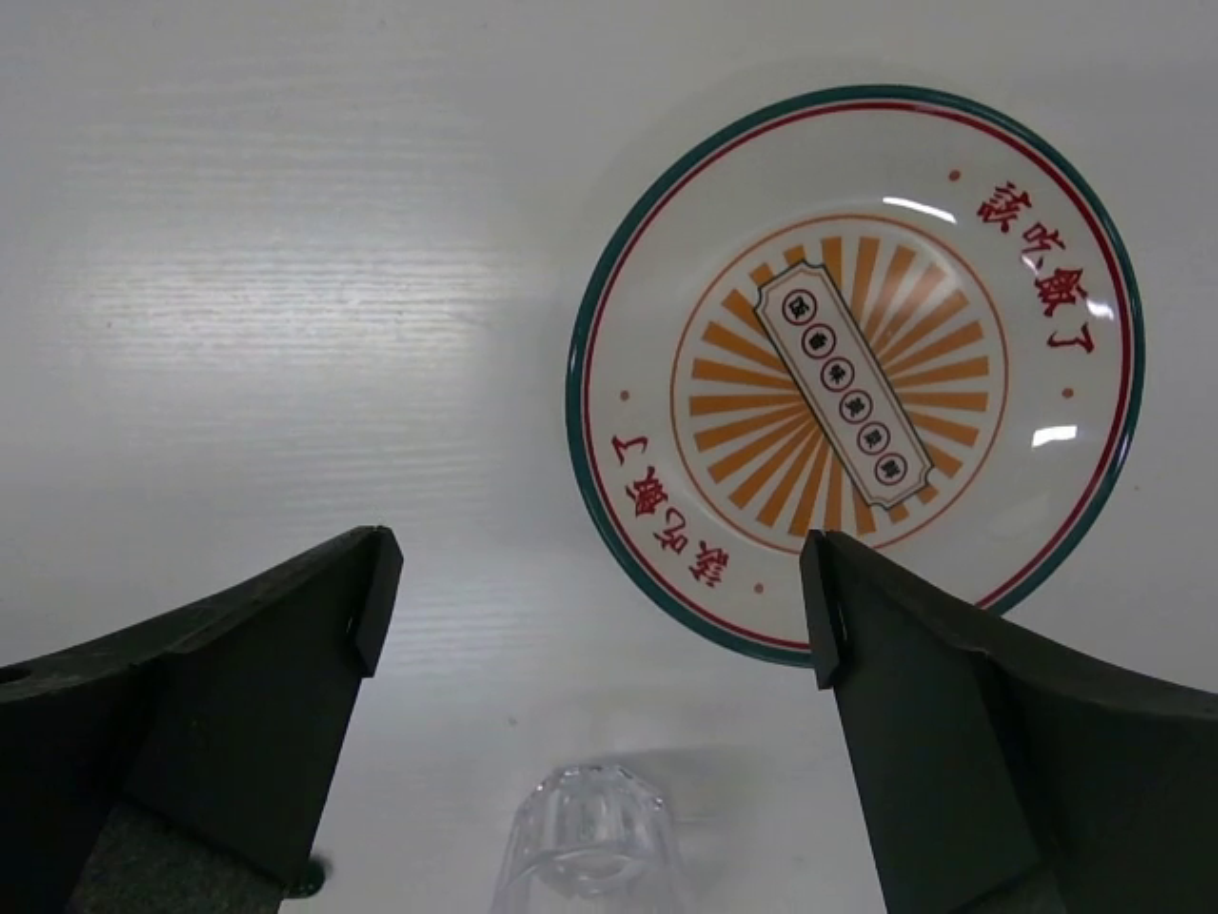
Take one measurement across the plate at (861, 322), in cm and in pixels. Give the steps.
Real span: about 21.0 cm
Edges: (569, 442), (1135, 290)
Span in the image = sqrt((1135 - 569)^2 + (442 - 290)^2) = 586 px
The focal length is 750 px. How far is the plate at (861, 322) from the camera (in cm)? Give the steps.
Distance from the camera = focal length * real span / span in the image = 750 * 21.0 / 586 = 26.9 cm
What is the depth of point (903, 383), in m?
0.27
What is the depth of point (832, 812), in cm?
31.7
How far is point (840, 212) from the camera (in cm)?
25.8
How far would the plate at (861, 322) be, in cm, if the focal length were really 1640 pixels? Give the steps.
Distance from the camera = focal length * real span / span in the image = 1640 * 21.0 / 586 = 58.8 cm
